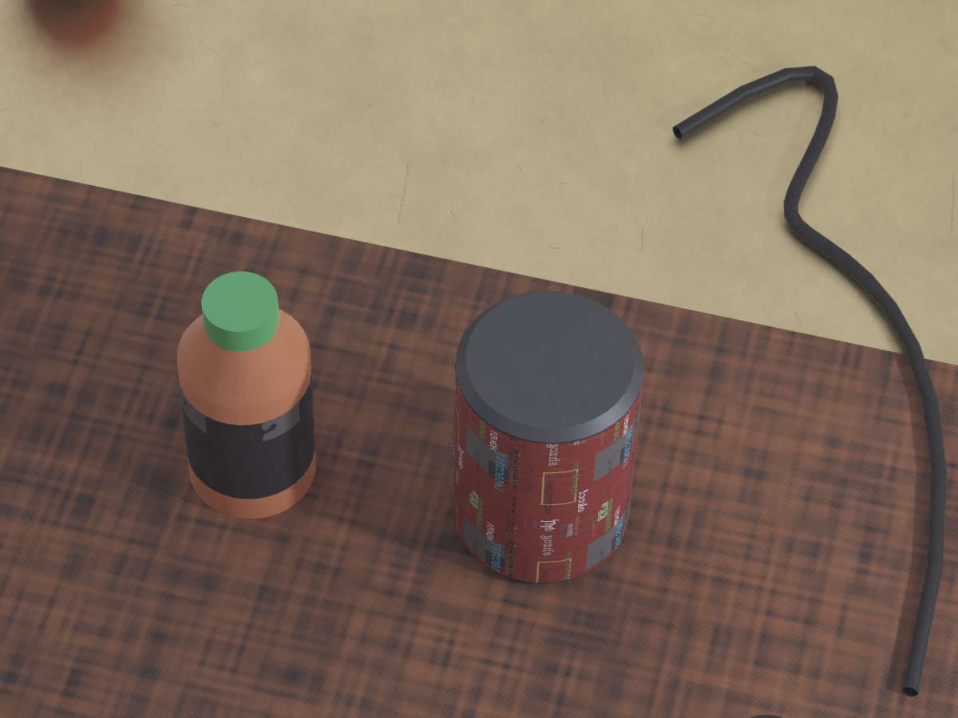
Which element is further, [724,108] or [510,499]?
[724,108]

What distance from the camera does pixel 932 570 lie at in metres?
1.230

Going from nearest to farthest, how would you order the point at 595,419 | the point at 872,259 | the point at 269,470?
the point at 595,419 < the point at 269,470 < the point at 872,259

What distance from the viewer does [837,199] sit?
4.451 feet

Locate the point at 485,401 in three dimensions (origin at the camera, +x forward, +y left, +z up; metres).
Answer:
(1.150, -0.003, -0.017)

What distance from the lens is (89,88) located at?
54.67 inches

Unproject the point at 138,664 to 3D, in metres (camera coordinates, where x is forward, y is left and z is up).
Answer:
(1.204, 0.138, -0.124)

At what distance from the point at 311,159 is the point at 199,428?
8.00 inches

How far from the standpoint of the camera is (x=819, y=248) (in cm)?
133.4

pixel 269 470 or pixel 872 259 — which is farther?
pixel 872 259

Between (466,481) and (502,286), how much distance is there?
0.496ft

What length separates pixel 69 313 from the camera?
131.0 cm

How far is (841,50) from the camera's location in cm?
141.1

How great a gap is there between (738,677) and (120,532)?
0.264 m

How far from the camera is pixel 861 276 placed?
1.322 metres

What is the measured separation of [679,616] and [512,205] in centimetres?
22.8

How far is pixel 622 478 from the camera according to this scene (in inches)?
46.93
